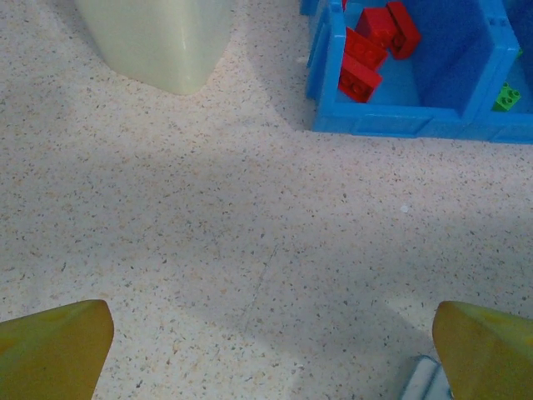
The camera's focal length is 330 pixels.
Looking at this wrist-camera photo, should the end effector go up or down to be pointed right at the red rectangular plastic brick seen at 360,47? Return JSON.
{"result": "up"}
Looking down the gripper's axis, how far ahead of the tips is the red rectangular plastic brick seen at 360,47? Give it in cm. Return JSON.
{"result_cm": 34.6}
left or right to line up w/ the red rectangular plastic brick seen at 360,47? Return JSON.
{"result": "right"}
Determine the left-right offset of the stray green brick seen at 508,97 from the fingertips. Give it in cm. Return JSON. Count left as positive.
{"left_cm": -26.9}
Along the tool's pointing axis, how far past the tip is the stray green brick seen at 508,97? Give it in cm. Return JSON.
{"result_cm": 31.6}
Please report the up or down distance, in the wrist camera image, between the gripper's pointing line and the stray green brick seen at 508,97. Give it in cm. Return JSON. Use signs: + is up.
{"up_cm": 1.0}
